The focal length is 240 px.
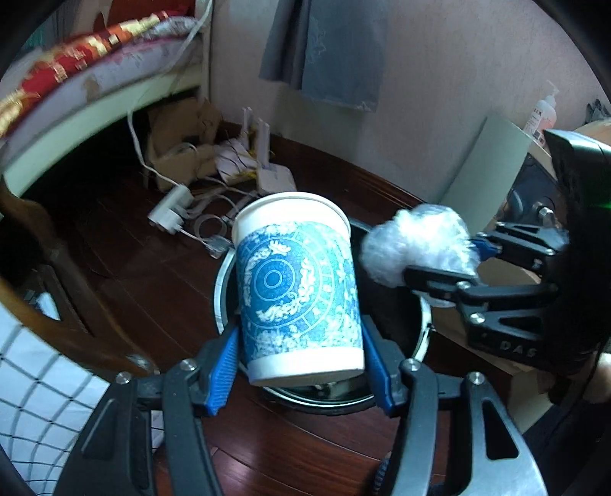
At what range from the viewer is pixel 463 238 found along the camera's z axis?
5.22 inches

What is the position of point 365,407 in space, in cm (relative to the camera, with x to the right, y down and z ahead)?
(5.9, 13.0, 17.0)

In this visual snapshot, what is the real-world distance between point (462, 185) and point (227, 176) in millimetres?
656

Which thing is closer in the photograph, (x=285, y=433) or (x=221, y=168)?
(x=285, y=433)

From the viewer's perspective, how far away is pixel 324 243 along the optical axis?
0.335ft

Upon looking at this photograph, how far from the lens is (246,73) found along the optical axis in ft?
1.953

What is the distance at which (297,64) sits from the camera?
395 millimetres

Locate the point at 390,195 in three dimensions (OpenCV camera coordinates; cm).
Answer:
(29.6, -20.6, 69.0)

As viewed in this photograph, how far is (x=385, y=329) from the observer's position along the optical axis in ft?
0.960

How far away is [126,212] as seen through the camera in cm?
56.3

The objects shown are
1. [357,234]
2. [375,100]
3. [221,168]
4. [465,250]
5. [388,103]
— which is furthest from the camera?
[221,168]

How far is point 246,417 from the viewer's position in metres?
0.343

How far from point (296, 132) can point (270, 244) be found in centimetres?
74.3

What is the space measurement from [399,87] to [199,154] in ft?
1.976

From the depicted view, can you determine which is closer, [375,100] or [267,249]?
[267,249]

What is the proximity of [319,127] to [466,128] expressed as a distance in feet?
1.469

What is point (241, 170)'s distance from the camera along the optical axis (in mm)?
669

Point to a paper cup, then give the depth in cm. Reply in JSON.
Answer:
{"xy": [298, 290], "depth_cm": 8.9}
